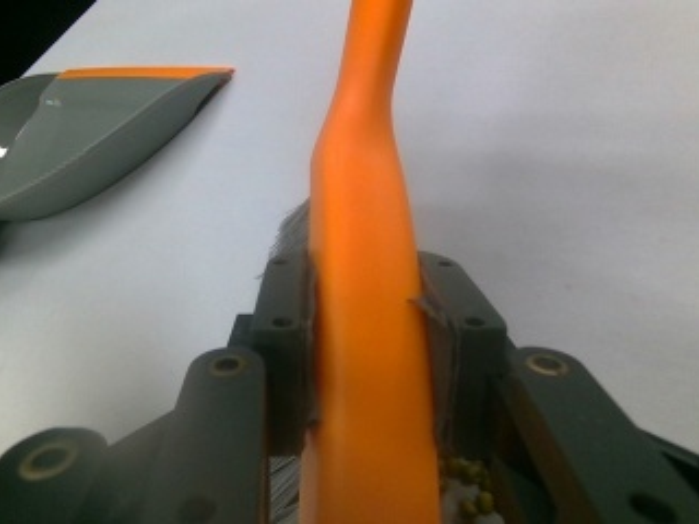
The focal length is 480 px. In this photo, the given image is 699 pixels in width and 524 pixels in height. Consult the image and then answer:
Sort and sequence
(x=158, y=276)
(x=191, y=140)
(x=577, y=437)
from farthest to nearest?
(x=191, y=140) > (x=158, y=276) > (x=577, y=437)

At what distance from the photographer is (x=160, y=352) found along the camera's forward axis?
0.17m

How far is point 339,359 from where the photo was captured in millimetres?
81

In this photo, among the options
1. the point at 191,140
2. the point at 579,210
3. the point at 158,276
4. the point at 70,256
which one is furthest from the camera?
the point at 191,140

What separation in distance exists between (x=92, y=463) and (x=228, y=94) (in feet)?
0.78

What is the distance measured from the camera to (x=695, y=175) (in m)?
0.15

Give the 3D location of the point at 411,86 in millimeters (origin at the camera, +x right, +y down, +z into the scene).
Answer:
(27, -78, 211)

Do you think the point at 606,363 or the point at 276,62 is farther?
the point at 276,62

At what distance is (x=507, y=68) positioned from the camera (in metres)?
0.20

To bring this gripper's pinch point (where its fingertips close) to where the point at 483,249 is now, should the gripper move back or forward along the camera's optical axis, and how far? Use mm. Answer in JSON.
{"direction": "forward", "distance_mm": 42}

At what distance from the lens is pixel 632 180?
0.497 ft

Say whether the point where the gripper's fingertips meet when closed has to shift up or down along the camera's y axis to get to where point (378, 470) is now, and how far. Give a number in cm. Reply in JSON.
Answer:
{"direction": "down", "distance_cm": 2.6}

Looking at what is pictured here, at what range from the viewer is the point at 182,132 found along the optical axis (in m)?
0.25

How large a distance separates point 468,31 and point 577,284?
13.8 centimetres

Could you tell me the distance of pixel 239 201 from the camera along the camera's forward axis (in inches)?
8.12

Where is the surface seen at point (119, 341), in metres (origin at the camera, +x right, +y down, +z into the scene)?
(-0.092, 0.032, 0.183)

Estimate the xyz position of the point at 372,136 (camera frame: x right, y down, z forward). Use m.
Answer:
(0.005, -0.025, 0.096)

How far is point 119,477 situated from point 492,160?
15.4cm

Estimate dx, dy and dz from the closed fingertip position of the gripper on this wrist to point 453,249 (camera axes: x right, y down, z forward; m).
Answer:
(0.032, -0.010, 0.045)

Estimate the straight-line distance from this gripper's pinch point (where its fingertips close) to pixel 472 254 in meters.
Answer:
0.06

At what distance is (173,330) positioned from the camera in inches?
6.96

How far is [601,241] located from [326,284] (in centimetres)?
9.6

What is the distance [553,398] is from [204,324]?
0.14 m

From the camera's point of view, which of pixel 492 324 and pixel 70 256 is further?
pixel 70 256

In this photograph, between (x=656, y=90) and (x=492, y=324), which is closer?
(x=492, y=324)

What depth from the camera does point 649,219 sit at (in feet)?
0.47

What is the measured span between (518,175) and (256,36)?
199 mm
